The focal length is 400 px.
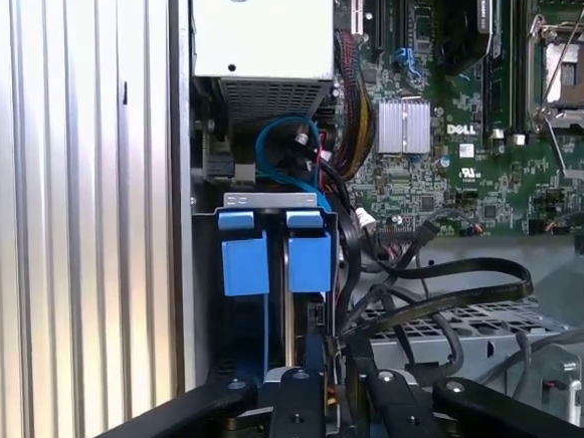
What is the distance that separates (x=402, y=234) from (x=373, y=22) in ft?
0.573

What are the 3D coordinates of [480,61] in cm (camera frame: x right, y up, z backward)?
(16.1, 13.4, -33.4)

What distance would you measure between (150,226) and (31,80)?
149 millimetres

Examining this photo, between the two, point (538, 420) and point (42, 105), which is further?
point (42, 105)

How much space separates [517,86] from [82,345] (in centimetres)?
42.7

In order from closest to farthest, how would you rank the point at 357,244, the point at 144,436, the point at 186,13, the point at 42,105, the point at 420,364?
the point at 144,436
the point at 186,13
the point at 357,244
the point at 420,364
the point at 42,105

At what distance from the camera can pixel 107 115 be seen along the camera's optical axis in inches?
13.06

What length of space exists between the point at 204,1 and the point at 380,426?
0.174 metres

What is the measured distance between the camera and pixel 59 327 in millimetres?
328

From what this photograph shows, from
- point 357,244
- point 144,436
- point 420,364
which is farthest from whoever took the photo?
point 420,364

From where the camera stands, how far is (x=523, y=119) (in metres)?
0.332

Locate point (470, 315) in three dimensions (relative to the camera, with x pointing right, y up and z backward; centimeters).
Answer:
(14.3, -7.8, -31.2)

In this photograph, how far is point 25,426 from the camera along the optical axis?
0.325 meters

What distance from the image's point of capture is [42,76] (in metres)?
0.325

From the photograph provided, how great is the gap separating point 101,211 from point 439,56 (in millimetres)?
305

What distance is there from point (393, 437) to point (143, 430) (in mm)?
54

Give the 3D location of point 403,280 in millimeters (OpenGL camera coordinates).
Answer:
(95, -52, -333)

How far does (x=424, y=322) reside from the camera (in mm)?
291

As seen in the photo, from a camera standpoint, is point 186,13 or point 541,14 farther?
point 541,14

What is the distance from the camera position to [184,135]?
170 millimetres

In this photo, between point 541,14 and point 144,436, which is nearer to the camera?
point 144,436

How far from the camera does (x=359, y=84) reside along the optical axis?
0.817 ft

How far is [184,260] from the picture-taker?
17.2cm
